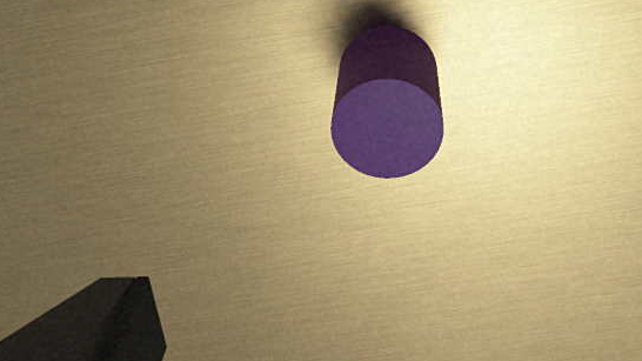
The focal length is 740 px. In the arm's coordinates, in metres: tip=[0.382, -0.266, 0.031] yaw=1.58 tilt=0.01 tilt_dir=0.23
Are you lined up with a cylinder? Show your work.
Cylinder: pixel (387, 104)
Going straight down, the gripper lands at: (402, 99)
Error right in the picture: about -0.004 m
Error up in the picture: about -0.001 m
Picture right, in the arm's axes = (cos(yaw), sin(yaw)) = (cos(1.58), sin(1.58)) = (-0.009, 1.000)
Picture up, in the arm's axes = (-sin(yaw), cos(yaw)) = (-1.000, -0.009)
Move = error right * picture right + error up * picture up = -0.004 * (-0.009, 1.000) + (-0.001) * (-1.000, -0.009) = (0.001, -0.004) m
New position = tip + move = (0.382, -0.266) + (0.001, -0.004) = (0.383, -0.270) m
Distance to move = sqrt(0.001^2 + (-0.004)^2) = 0.004 m
Lined up (within 0.02 m)? 0.004 < 0.02, so yes
